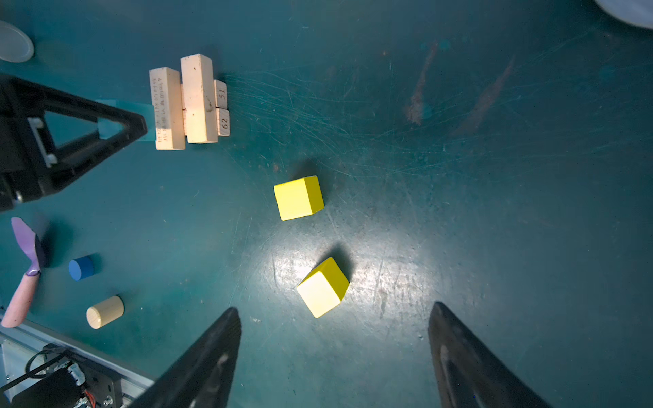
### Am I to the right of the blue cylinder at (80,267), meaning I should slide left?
Yes

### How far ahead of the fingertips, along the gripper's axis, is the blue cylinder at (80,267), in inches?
8 in

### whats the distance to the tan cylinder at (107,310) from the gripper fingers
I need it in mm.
397 mm

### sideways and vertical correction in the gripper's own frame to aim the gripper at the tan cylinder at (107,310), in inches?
12 in to the left / 8 in down

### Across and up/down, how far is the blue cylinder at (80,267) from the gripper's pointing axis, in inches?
14 in to the left / 7 in down

